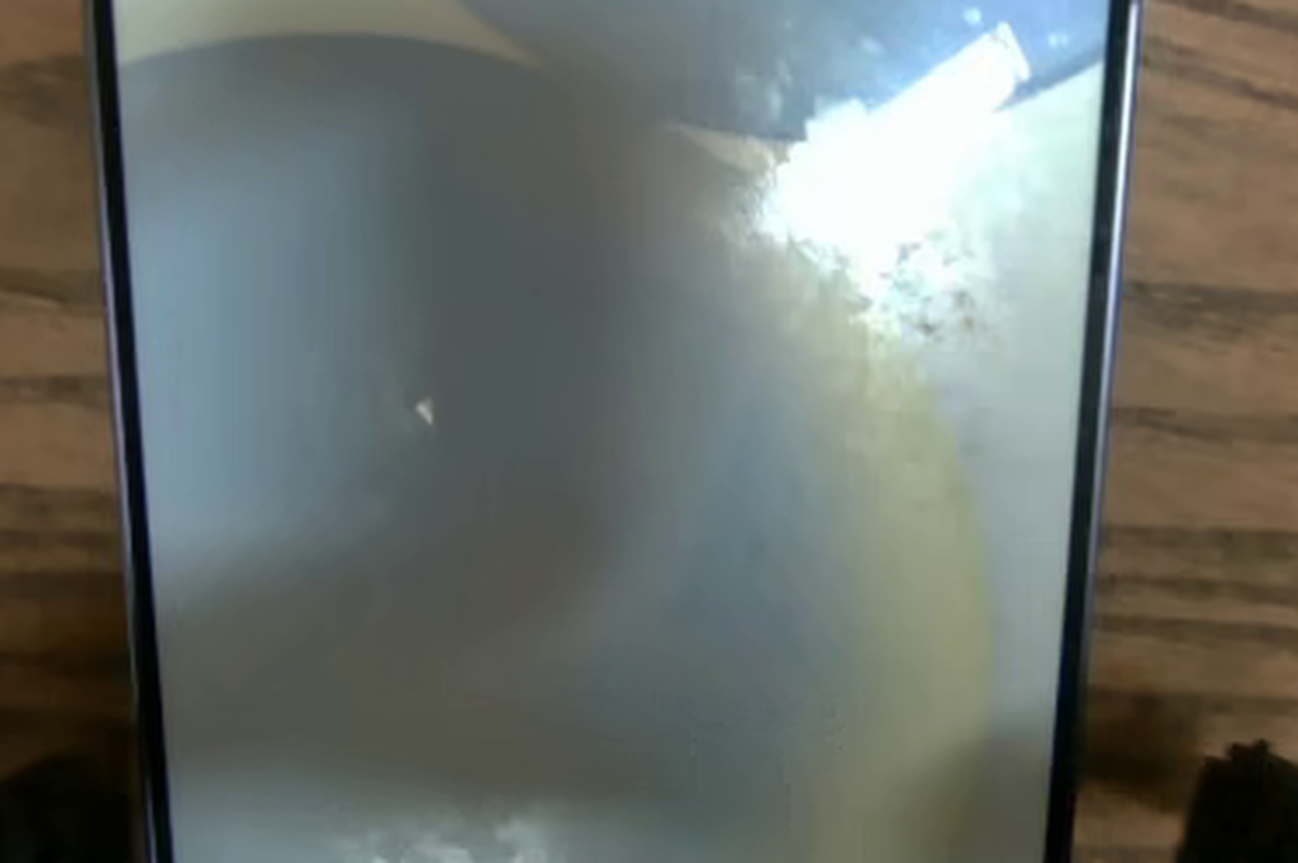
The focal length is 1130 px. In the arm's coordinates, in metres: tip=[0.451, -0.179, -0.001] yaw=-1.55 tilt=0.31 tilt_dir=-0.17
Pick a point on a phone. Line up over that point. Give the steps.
Phone: pixel (612, 98)
Where the gripper would land: (616, 819)
Gap right in the image ~ -0.001 m
Gap up in the image ~ 0.058 m
Image right, in the arm's axes = (cos(yaw), sin(yaw)) = (cos(-1.55), sin(-1.55)) = (0.021, -1.000)
Image up, in the arm's axes = (-sin(yaw), cos(yaw)) = (1.000, 0.021)
Move = gap right * image right + gap up * image up = -0.001 * (0.021, -1.000) + 0.058 * (1.000, 0.021) = (0.058, 0.002) m
Target = tip + move = (0.451, -0.179) + (0.058, 0.002) = (0.509, -0.177) m
Distance to move = sqrt(0.058**2 + 0.002**2) = 0.058 m
Lined up to begin with (within 0.02 m)? 0.058 >= 0.02, so no
